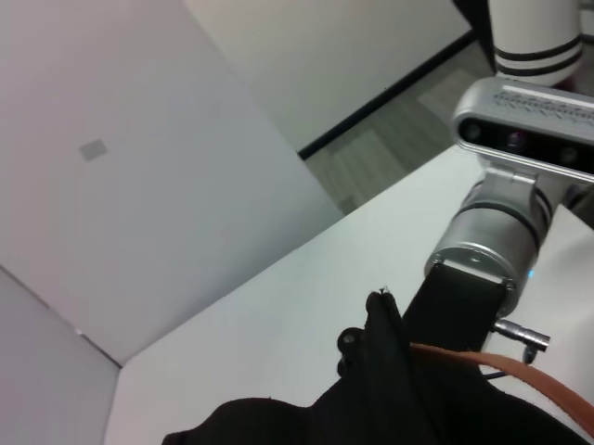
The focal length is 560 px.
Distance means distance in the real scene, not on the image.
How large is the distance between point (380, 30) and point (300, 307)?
2.314 meters

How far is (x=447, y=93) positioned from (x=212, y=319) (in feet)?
7.080

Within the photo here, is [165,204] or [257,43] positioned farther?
[257,43]

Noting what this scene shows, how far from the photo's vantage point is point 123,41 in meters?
0.662

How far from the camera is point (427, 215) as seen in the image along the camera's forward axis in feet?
2.257

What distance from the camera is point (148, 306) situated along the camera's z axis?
0.834 m

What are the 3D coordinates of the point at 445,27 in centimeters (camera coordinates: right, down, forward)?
(76.1, -97.4, 280.0)

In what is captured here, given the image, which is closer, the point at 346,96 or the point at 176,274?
the point at 176,274

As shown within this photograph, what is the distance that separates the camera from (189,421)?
0.683 meters

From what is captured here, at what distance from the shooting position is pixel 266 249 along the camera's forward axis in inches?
33.12

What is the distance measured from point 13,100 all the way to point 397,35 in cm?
239.3

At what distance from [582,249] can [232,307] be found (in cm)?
46.3

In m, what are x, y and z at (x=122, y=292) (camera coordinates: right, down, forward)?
(-0.240, 0.097, 0.813)

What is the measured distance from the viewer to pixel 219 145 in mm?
745

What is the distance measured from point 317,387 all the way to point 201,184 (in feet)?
1.051

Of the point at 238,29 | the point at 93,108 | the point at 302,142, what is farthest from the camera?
the point at 302,142

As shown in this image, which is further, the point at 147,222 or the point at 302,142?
the point at 302,142

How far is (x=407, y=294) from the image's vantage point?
61.1cm

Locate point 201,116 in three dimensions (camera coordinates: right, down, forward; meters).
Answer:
(-0.113, -0.139, 0.722)

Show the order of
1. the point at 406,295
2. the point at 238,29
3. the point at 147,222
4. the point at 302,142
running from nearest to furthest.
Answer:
the point at 406,295
the point at 147,222
the point at 238,29
the point at 302,142

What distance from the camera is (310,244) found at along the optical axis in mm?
803

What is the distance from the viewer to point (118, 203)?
750mm

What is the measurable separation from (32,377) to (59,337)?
0.301ft
